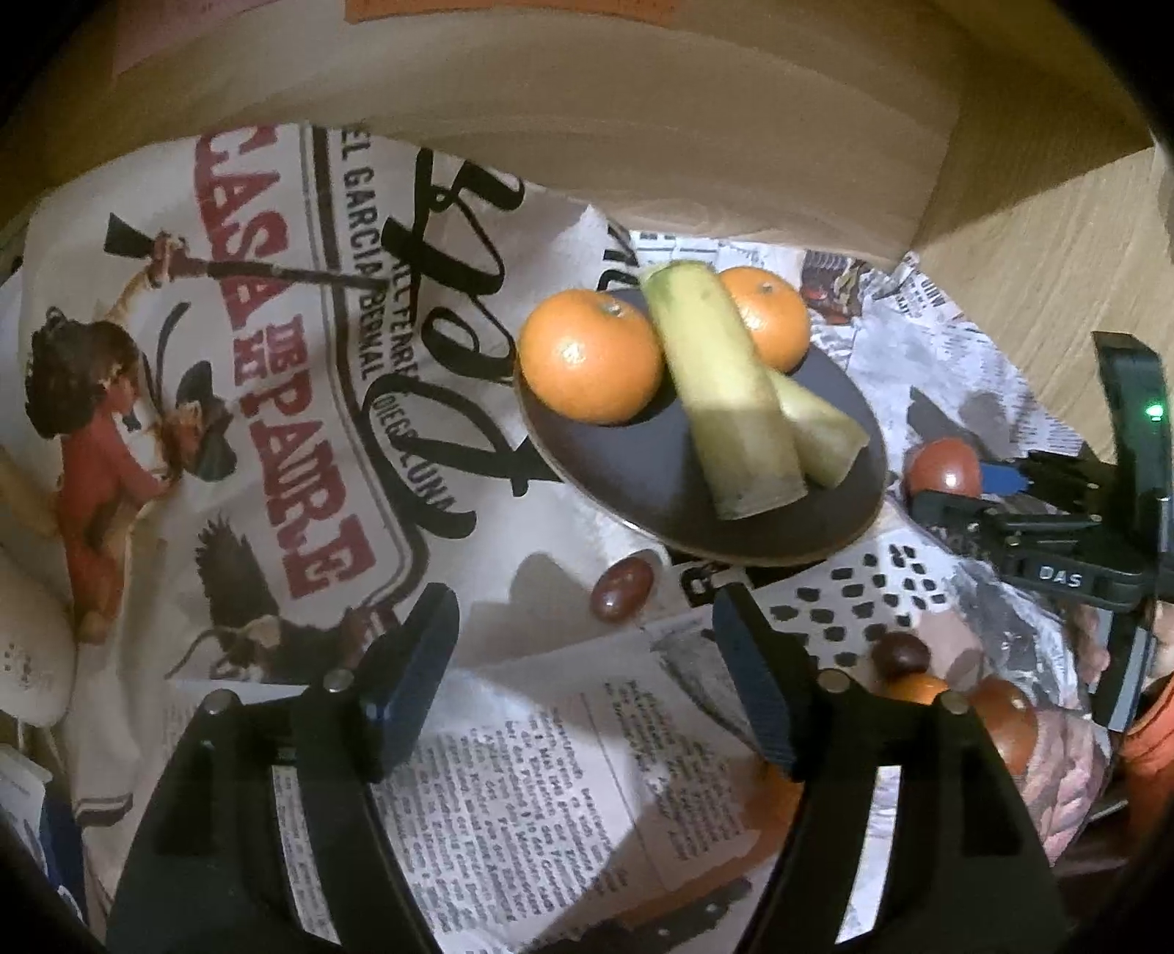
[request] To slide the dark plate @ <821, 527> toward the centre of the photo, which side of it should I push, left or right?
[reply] Right
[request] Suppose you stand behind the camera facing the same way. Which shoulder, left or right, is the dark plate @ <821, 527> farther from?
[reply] Left
